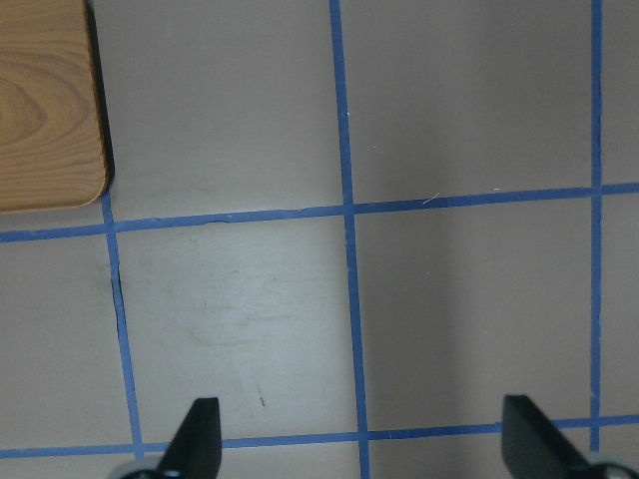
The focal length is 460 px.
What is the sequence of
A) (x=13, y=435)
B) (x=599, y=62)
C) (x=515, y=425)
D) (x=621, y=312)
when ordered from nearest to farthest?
(x=515, y=425) → (x=599, y=62) → (x=621, y=312) → (x=13, y=435)

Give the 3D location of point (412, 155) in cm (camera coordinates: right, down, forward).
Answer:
(8.7, -8.2, 45.1)

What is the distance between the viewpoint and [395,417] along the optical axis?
1.596 ft

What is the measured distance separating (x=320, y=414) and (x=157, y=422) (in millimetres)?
176

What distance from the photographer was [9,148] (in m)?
0.46

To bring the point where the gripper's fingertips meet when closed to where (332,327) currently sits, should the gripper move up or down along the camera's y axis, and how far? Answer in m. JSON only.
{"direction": "down", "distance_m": 0.033}

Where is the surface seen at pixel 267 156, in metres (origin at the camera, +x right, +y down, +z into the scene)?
(-0.056, -0.081, 0.454)

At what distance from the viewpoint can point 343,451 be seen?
1.616ft

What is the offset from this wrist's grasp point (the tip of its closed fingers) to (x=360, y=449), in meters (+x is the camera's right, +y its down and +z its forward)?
(0.028, 0.167, 0.331)

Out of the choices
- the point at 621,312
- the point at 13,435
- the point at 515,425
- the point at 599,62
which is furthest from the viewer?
the point at 13,435

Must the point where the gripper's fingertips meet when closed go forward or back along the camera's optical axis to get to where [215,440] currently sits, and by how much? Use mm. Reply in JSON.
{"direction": "back", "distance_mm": 21}

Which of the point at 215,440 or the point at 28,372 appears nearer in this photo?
the point at 215,440

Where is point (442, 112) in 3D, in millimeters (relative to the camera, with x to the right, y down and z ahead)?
(114, -122, 445)

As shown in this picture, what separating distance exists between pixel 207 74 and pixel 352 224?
203 millimetres

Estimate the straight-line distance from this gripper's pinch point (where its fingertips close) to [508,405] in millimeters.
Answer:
49

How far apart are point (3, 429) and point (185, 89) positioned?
41.6cm

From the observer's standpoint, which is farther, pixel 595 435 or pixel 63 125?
pixel 595 435

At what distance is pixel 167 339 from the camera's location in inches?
18.96

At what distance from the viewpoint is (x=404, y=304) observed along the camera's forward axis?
47.0 cm

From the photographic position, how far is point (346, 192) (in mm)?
457

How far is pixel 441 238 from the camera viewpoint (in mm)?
460

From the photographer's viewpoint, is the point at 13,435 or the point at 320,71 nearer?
the point at 320,71

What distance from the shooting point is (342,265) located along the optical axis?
0.47 m

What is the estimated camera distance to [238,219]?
0.46m

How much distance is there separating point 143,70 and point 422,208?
30.3 centimetres

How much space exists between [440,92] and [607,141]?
0.551ft

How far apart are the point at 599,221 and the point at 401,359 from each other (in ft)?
0.79
